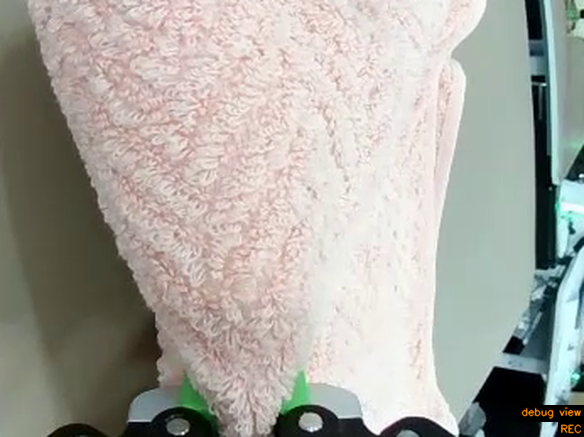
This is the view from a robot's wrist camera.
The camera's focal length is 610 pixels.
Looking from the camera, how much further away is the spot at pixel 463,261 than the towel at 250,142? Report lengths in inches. The spot at pixel 463,261 is farther by 14.3 inches.
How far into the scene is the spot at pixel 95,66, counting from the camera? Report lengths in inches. Maybe 4.2 inches.
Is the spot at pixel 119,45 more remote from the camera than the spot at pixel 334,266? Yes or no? No.
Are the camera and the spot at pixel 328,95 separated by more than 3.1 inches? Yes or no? Yes.
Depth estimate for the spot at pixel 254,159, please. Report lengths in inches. It's roughly 4.6 inches from the lens.
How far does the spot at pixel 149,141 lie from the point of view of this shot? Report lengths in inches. Roughly 4.4 inches from the viewpoint.
